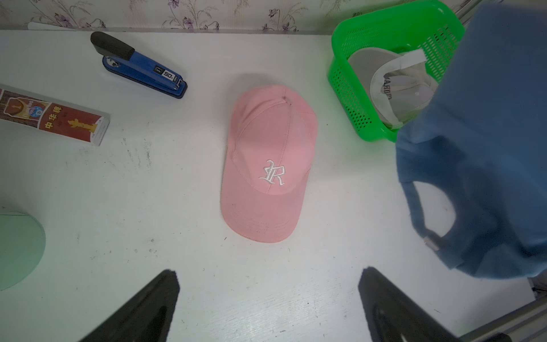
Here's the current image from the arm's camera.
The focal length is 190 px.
1. distance from fingertips to the pink fabric baseball cap at pixel (272, 134)?
1) 0.08 meters
2) 0.05 meters
3) 0.22 meters
4) 0.13 meters
3
2. What's the distance from the claw tips to the blue stapler at pixel (124, 62)?
1) 0.42 meters
2) 0.86 meters
1
